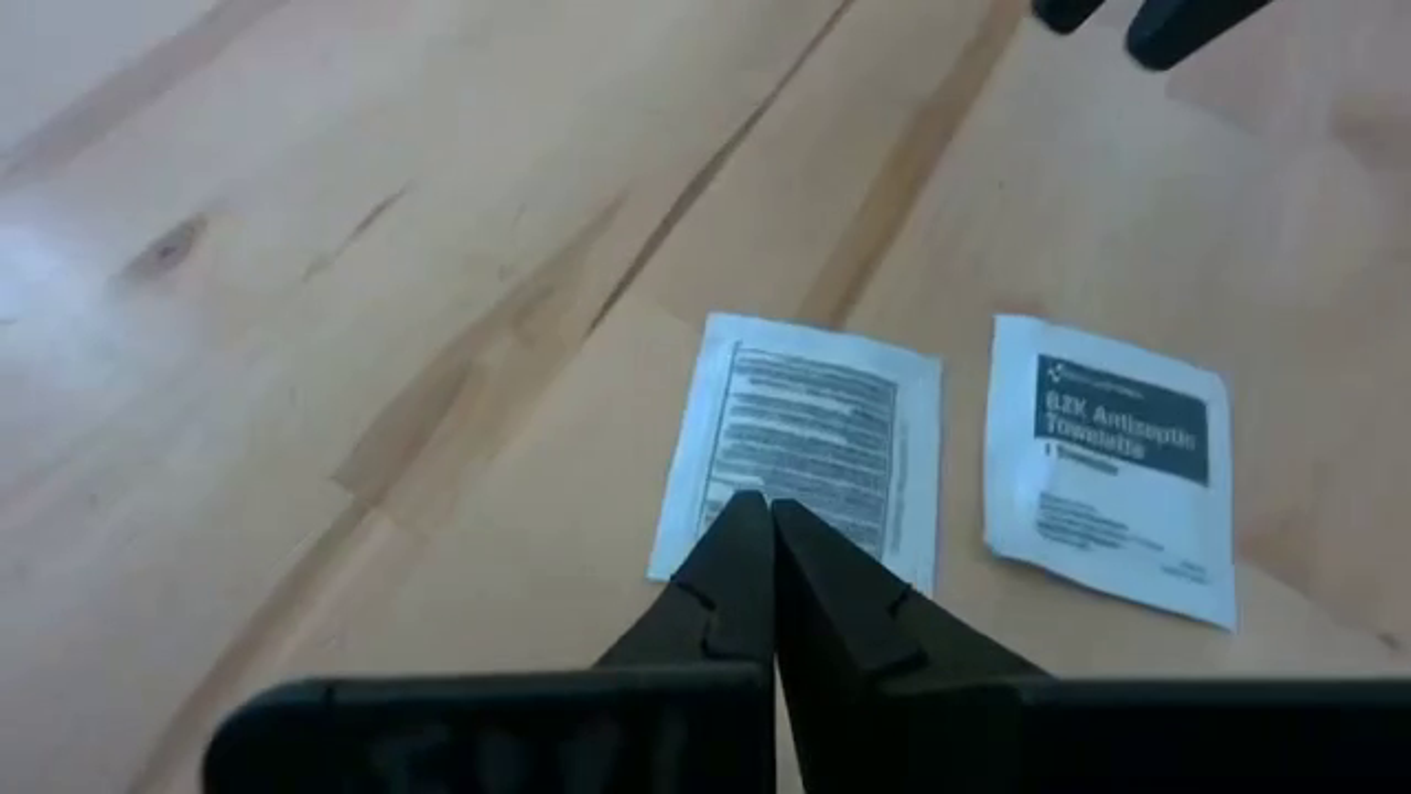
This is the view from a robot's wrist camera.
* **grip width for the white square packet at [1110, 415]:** 51 millimeters
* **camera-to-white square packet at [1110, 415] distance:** 148 millimeters
